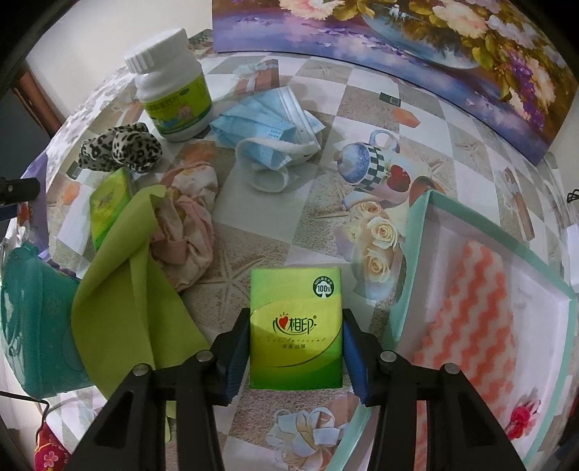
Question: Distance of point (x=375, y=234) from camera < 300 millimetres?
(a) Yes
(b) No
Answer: a

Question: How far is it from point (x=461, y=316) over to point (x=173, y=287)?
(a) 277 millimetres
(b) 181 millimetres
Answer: b

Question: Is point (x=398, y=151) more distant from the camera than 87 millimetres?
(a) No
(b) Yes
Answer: b

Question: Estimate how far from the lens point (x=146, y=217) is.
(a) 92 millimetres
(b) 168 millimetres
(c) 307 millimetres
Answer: a

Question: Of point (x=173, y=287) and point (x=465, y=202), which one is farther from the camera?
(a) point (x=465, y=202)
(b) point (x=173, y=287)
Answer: a

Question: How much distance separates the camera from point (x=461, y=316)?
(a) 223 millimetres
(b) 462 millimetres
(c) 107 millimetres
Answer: c

